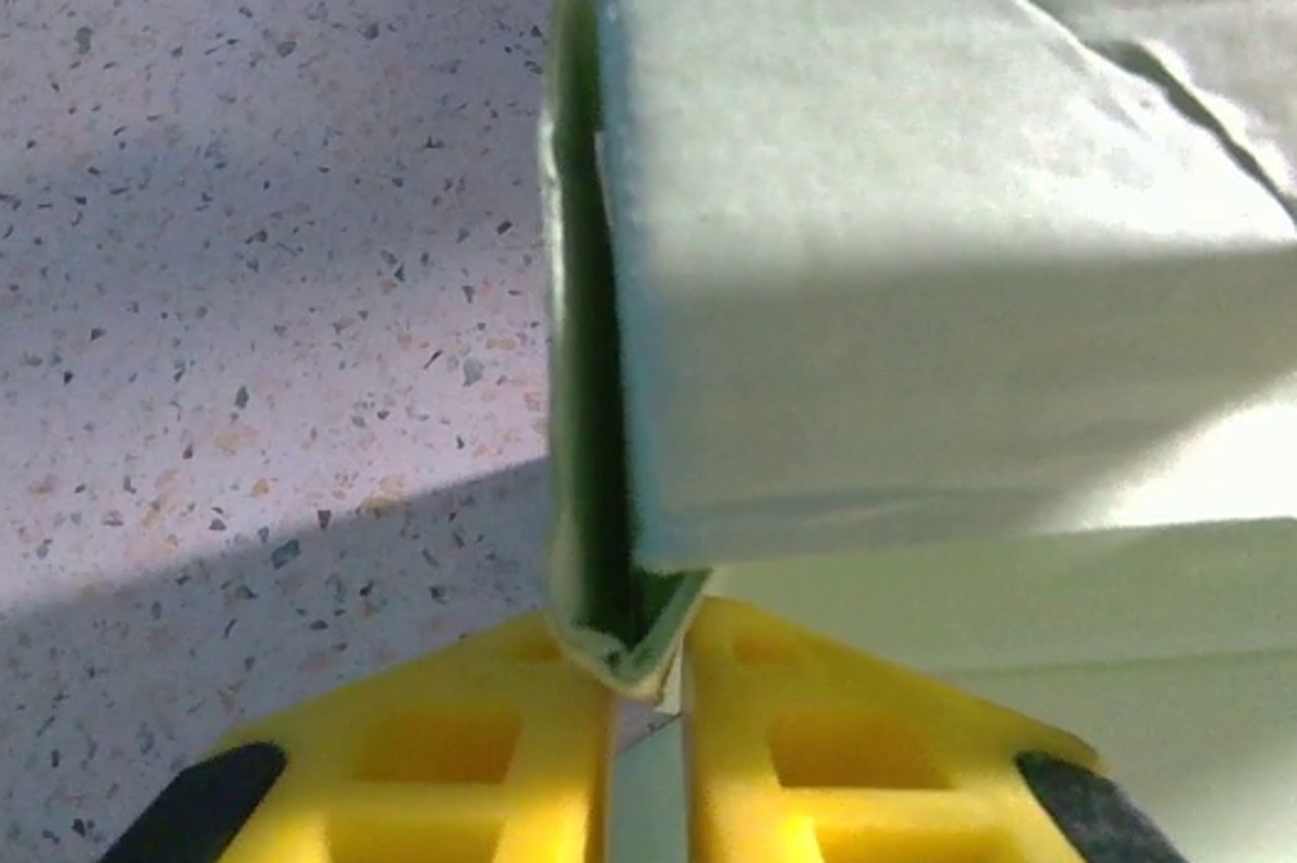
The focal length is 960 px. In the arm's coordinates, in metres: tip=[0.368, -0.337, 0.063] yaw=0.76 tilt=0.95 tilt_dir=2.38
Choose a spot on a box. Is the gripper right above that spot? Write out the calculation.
Box: at (928, 255)
Going straight down, the gripper lands at: (646, 654)
Gap right in the picture ~ 0.019 m
Gap up in the picture ~ 0.013 m
Picture right, in the arm's axes = (cos(yaw), sin(yaw)) = (cos(0.76), sin(0.76)) = (0.725, 0.689)
Picture up, in the arm's axes = (-sin(yaw), cos(yaw)) = (-0.689, 0.725)
Move = gap right * picture right + gap up * picture up = 0.019 * (0.725, 0.689) + 0.013 * (-0.689, 0.725) = (0.005, 0.023) m
Goal = tip + move = (0.368, -0.337) + (0.005, 0.023) = (0.373, -0.314) m
Length of the move = sqrt(0.005**2 + 0.023**2) = 0.024 m
Lined up (within 0.02 m)? 0.024 >= 0.02, so no
